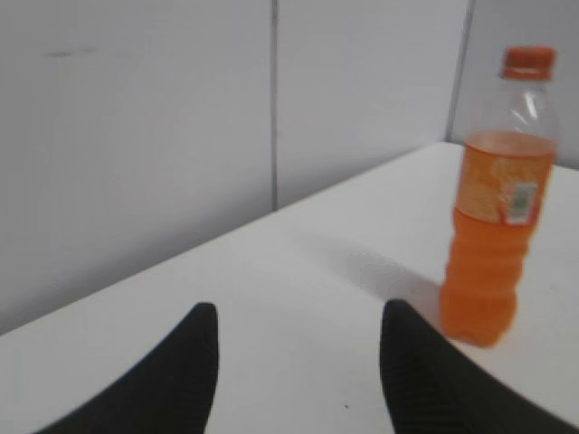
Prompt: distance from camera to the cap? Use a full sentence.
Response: The cap sits 312 millimeters from the camera.

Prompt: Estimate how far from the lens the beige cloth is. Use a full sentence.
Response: I don't see a beige cloth.

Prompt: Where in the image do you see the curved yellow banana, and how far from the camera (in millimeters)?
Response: I can't see the curved yellow banana here.

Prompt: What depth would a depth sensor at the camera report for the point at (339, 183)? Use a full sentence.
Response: The estimated depth of the point at (339, 183) from the camera is 739 millimeters.

